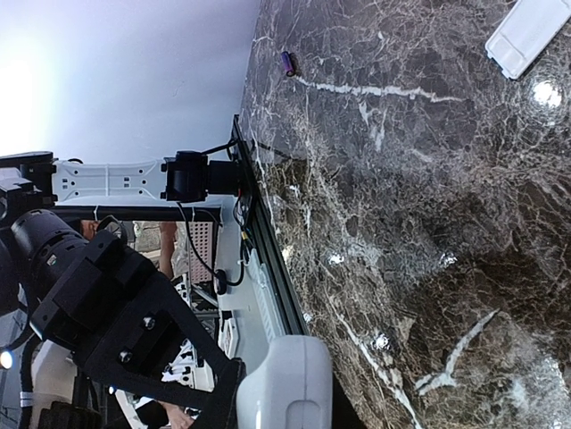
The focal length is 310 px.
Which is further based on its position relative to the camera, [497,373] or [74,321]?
[74,321]

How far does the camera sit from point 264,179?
441 millimetres

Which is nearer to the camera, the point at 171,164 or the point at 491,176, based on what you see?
the point at 491,176

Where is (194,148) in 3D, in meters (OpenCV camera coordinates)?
(-0.204, -0.163, 0.722)

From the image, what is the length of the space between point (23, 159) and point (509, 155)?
54.6 centimetres

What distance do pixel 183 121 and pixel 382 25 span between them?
0.580 meters

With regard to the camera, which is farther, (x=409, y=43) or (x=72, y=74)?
(x=72, y=74)

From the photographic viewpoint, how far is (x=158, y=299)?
139 millimetres

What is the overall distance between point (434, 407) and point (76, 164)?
0.525 meters

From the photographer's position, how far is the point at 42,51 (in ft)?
1.512

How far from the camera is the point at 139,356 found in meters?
0.129

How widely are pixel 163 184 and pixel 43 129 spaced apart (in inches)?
16.46

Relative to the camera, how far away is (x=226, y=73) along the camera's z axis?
2.020ft

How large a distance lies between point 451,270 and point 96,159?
78.1 centimetres

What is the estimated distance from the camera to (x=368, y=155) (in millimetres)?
199

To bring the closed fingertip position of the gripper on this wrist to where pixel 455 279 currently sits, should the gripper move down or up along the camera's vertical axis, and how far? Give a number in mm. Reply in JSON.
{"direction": "up", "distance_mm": 22}

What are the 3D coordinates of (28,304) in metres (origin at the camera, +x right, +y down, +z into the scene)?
(-0.167, 0.060, 0.152)

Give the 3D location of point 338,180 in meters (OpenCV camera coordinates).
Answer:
(0.048, -0.027, 0.237)

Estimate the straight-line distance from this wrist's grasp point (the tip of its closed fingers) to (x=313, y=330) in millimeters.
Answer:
194

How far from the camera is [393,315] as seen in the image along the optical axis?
16.9 cm

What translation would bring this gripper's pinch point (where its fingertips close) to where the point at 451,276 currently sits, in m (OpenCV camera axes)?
(0.083, -0.022, 0.035)

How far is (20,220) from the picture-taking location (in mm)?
169

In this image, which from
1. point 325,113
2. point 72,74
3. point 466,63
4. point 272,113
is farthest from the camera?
point 72,74

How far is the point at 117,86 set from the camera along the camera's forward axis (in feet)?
1.871

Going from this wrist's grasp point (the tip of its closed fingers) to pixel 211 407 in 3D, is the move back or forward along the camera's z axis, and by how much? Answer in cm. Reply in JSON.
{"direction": "back", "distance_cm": 3.0}

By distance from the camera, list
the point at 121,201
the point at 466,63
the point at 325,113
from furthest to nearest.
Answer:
1. the point at 121,201
2. the point at 325,113
3. the point at 466,63

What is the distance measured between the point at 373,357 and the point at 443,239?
9.9 cm
